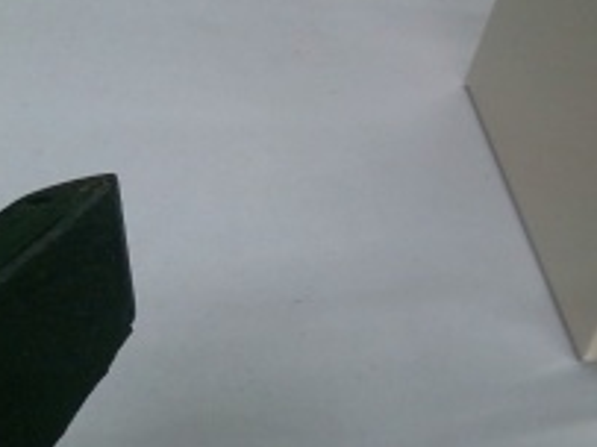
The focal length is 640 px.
more remote of the spot at pixel <307, 372> and the spot at pixel <404, 183>: spot at pixel <404, 183>
which farther the spot at pixel <183, 136> vs the spot at pixel <572, 95>: spot at pixel <183, 136>
camera range to the spot at pixel <474, 33> (millimetres): 282
true distance the spot at pixel <307, 372> to the spot at pixel <404, 183> (millimetres): 79
